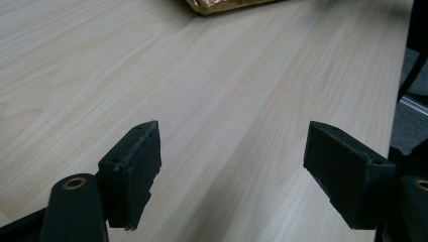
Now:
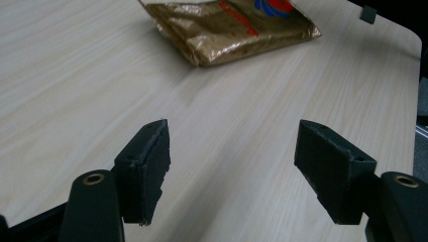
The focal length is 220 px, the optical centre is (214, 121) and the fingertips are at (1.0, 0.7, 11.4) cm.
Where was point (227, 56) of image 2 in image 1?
[224, 4]
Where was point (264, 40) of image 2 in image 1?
out of view
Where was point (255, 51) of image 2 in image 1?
[251, 3]
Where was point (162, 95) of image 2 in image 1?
[165, 38]
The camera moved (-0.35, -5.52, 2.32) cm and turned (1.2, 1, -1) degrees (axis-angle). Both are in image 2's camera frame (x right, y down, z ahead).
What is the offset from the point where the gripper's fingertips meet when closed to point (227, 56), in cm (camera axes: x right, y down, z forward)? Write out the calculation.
Match in image 1: (224, 4)
Lens distortion: small
With the camera's turn undone = (224, 4) rotated by (-1.2, -1, 1) degrees = (222, 10)
Disparity in y = 10 - 56 = -46 px
Pixels from centre = 10 - 121 = -111 px
Depth = (focal length * move down - pixels from centre * move ahead) / disparity = (220 * (-5.52) - (-111) * 2.32) / (-46) = (-1214.4 - (-257.52)) / (-46) = -956.88 / (-46) = 20.8 cm
Right of the camera = (x - centre x) * depth / focal length = (227 - 214) * 20.8 / 220 = 1.2 cm
Down from the camera = (y - centre y) * depth / focal length = (56 - 121) * 20.8 / 220 = -6.1 cm
From the fingertips = (right, down, depth) - fingertips = (1.2, -6.1, 20.8) - (1.0, 0.7, 11.4) = (0.2, -6.8, 9.4) cm
Between the fingers? no
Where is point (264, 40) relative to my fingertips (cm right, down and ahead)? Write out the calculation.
Match in image 1: out of view, so can't triangulate
Estimated depth ~ 22.5 cm
Right of the camera = (x - centre x) * depth / focal length = (264 - 214) * 22.5 / 220 = 5.1 cm
Down from the camera = (y - centre y) * depth / focal length = (40 - 121) * 22.5 / 220 = -8.3 cm
From the fingertips = (right, down, depth) - fingertips = (5.1, -8.3, 22.5) - (1.0, 0.7, 11.4) = (4.1, -9.0, 11.1) cm
Between the fingers? no
